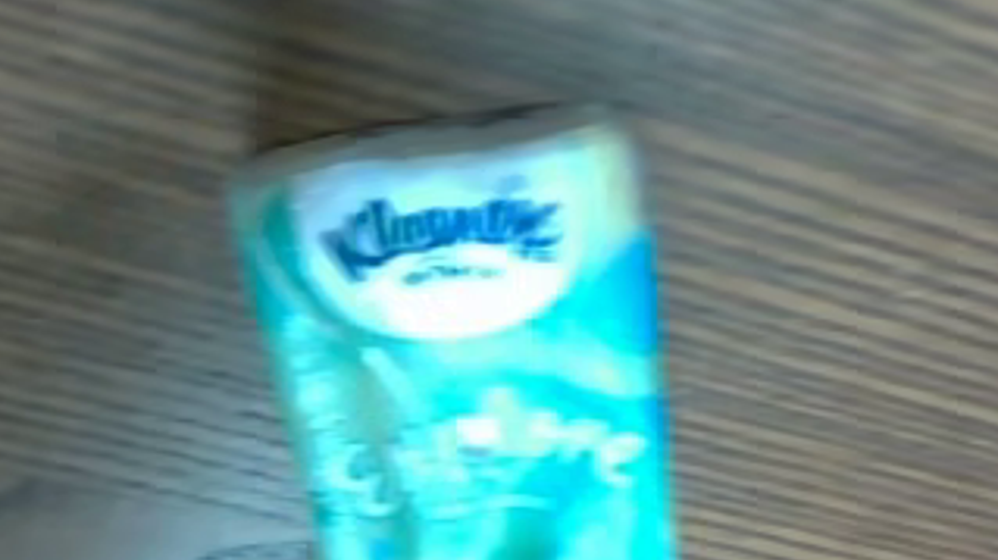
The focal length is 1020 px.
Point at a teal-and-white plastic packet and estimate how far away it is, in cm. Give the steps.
Position in the image: (445, 236)
Endpoints: (287, 414), (657, 350)
Apparent span = √((657 − 287)² + (414 − 350)²) = 375 px
True span ≈ 5.0 cm
Distance from the camera = focal length × true span ÷ apparent span = 1020 × 5.0 ÷ 375 = 13.6 cm
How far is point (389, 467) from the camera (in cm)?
13.7
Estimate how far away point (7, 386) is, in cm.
15.9
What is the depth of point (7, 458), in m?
0.163
